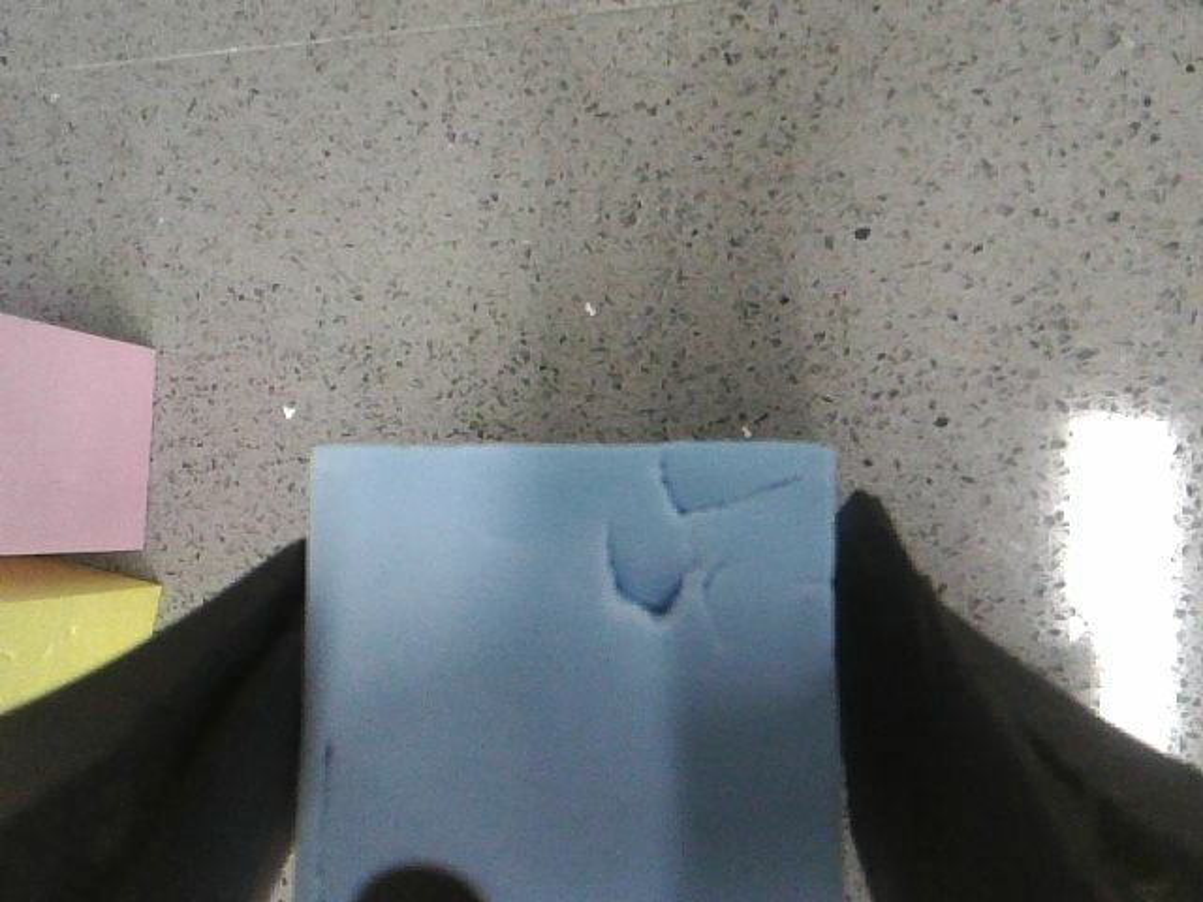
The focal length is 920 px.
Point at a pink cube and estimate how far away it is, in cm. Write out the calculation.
Location: (78, 393)
Edges: (78, 333), (78, 551)
Span in pixels = 551 - 333 = 218 px
Actual span ≈ 5.8 cm
Depth = focal length × actual span / span in pixels = 920 × 5.8 / 218 = 24.5 cm
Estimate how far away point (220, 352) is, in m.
0.270
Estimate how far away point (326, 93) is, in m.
0.269
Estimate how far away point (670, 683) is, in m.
0.095
